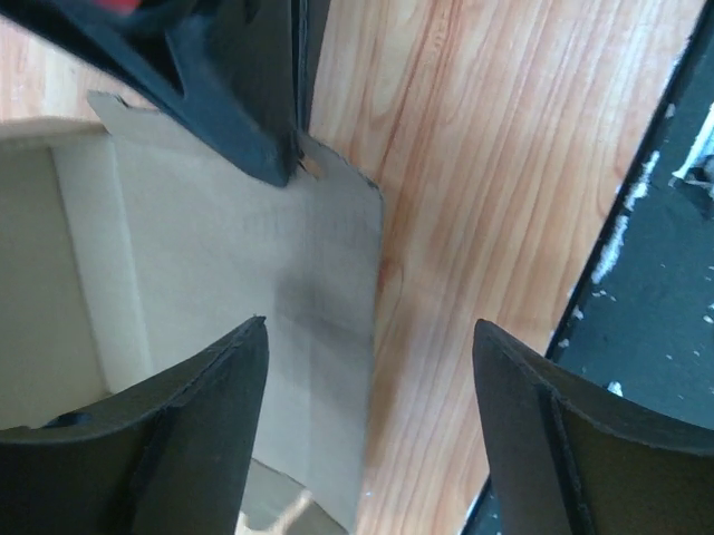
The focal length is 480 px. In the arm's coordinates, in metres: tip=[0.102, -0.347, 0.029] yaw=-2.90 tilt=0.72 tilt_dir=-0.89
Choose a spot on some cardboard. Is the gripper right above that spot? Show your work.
Cardboard: at (95, 245)
Where the gripper would land: (390, 308)
Offset right in the image ~ -0.126 m
Offset up in the image ~ 0.012 m
Image right, in the arm's axes = (cos(yaw), sin(yaw)) = (cos(-2.90), sin(-2.90)) = (-0.971, -0.239)
Image up, in the arm's axes = (-sin(yaw), cos(yaw)) = (0.239, -0.971)
Move = offset right * image right + offset up * image up = -0.126 * (-0.971, -0.239) + 0.012 * (0.239, -0.971) = (0.125, 0.018) m
Goal = tip + move = (0.102, -0.347) + (0.125, 0.018) = (0.227, -0.329) m
Length of the move = sqrt(0.125**2 + 0.018**2) = 0.126 m
Lined up (within 0.02 m)? 0.126 >= 0.02, so no
